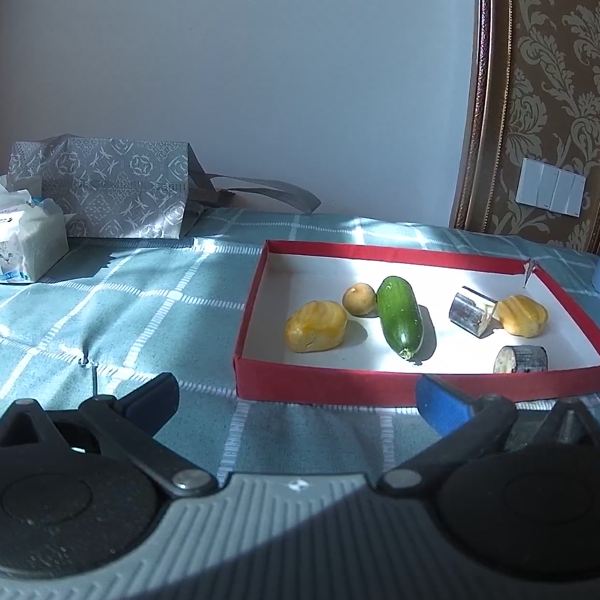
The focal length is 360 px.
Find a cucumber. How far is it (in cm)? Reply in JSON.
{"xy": [400, 316], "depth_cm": 25.9}
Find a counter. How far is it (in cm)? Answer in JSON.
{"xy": [68, 320], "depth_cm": 26.7}
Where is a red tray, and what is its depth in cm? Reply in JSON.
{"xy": [381, 389], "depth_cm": 20.7}
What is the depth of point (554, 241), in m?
0.613
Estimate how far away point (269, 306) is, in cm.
30.4
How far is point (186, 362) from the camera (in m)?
0.244
